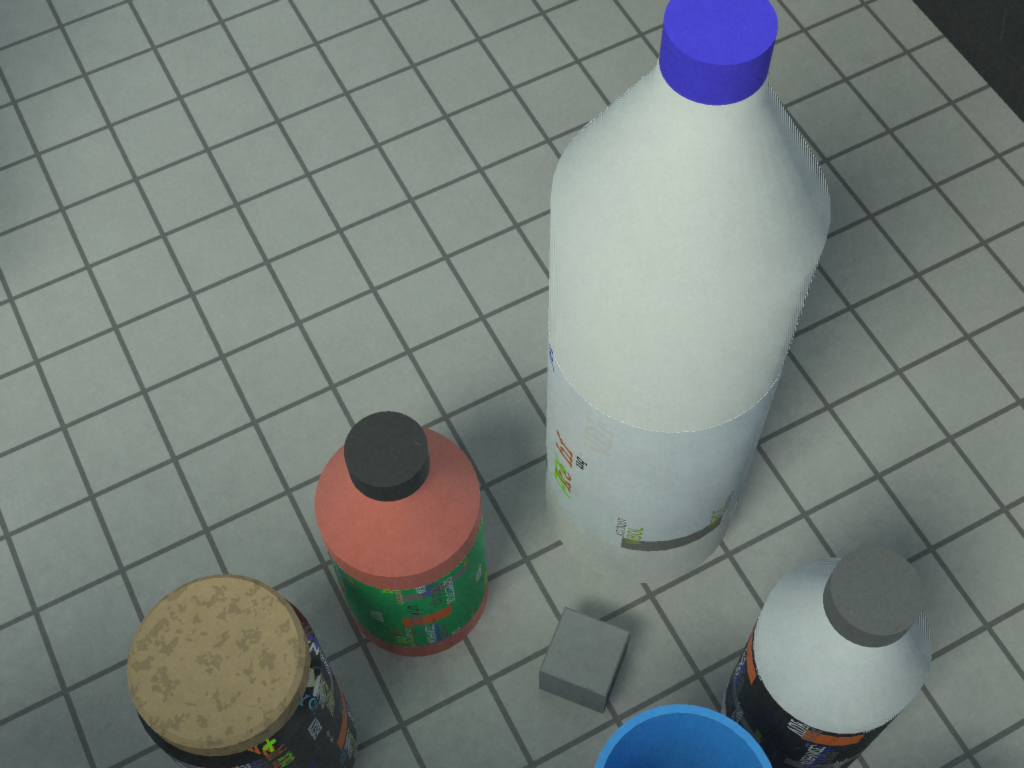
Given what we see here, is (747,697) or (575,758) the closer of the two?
(747,697)

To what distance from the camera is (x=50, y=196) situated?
0.711 meters

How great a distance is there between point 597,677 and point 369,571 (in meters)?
0.116

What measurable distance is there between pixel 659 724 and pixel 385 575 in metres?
0.114

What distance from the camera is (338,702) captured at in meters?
0.512

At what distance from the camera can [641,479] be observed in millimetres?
505

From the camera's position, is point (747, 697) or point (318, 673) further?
point (747, 697)

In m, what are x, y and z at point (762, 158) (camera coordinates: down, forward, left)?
(-0.064, 0.376, -0.071)

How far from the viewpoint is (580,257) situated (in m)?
0.407

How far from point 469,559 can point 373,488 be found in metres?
0.071

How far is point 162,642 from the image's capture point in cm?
45.4

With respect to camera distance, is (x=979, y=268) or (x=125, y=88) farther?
(x=125, y=88)

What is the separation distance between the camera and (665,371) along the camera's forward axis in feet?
1.409

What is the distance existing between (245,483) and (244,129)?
0.213 metres

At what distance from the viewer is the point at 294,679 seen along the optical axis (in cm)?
44.7

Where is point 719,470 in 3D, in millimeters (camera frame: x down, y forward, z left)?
(33, 508, -79)

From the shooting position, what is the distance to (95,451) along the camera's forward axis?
2.098 feet
